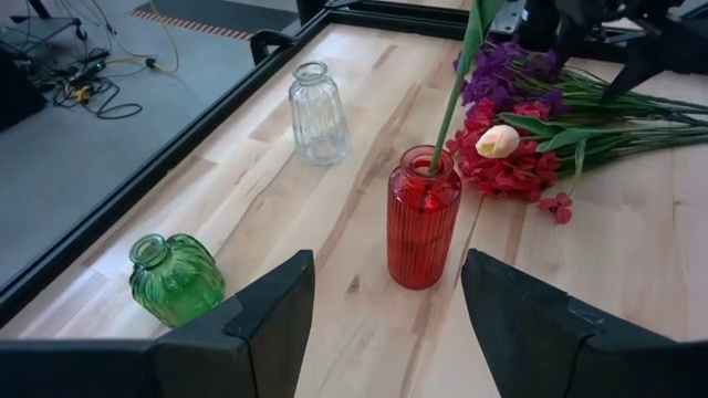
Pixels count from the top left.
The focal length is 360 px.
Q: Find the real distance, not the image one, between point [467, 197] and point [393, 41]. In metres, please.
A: 0.359 m
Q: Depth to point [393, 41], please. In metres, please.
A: 0.611 m
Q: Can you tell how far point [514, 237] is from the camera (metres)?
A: 0.345 m
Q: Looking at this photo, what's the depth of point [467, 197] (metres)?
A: 0.381 m
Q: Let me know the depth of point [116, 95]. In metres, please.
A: 2.167 m
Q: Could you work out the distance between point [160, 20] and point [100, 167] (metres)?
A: 1.680 m
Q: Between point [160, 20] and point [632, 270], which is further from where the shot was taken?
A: Point [160, 20]
